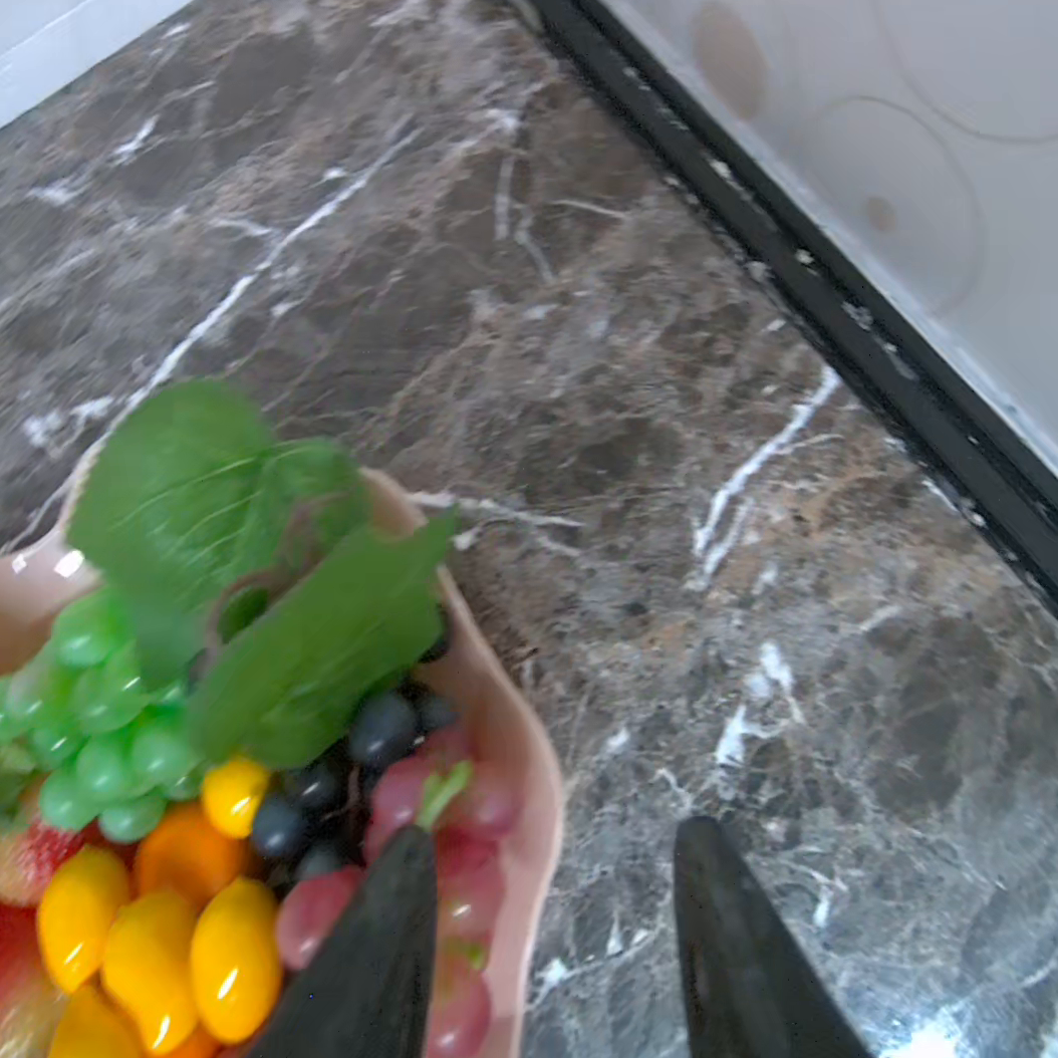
Which direction, right or left, gets the green leaf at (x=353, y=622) over to the small yellow oval plastic fruit at (x=85, y=894)?
Options: left | right

left

Compared with the small yellow oval plastic fruit at (x=85, y=894), is the green leaf down or up in the picture?
Options: down | up

up

Given a maximum jaw aperture of 0.05m, is the small yellow oval plastic fruit at (x=85, y=894) too wide to be grasped between the jaws?
Options: Yes | No

No

